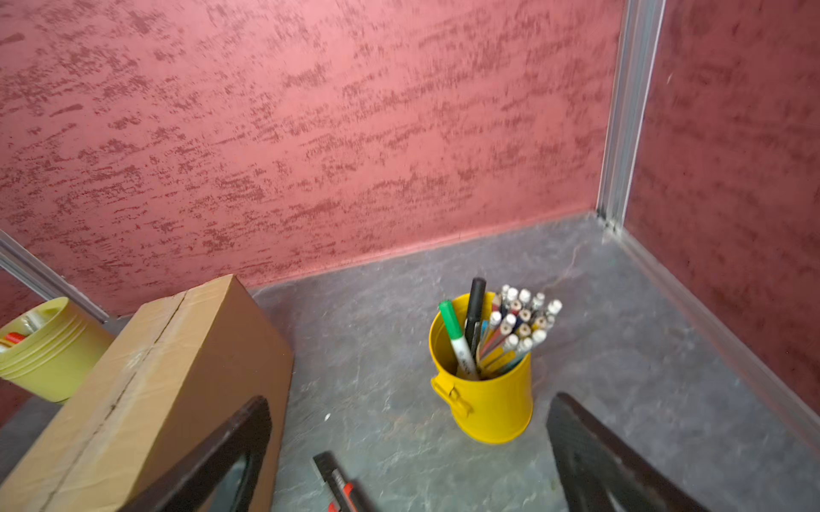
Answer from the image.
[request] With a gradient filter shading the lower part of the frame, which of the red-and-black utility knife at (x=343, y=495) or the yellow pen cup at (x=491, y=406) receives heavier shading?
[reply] the red-and-black utility knife
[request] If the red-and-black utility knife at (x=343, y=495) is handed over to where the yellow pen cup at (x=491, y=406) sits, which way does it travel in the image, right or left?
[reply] right
